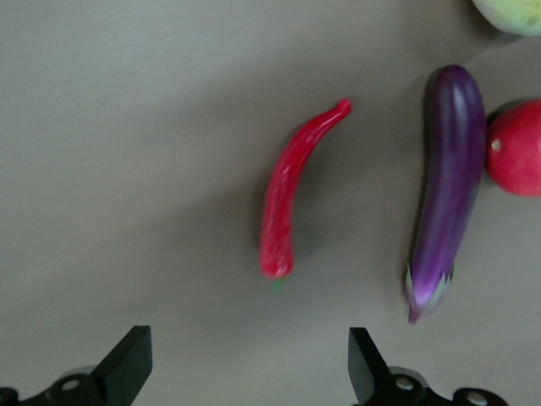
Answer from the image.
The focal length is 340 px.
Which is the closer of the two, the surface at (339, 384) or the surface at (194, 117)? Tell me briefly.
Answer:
That would be the surface at (194, 117).
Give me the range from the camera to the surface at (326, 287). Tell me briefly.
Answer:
About 33.7 centimetres from the camera.
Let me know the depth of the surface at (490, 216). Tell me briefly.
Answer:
Around 32.7 centimetres.
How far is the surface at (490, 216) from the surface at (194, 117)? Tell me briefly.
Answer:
Around 29.6 centimetres, point to point.
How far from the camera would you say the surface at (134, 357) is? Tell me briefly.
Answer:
I'd estimate 13.2 centimetres.
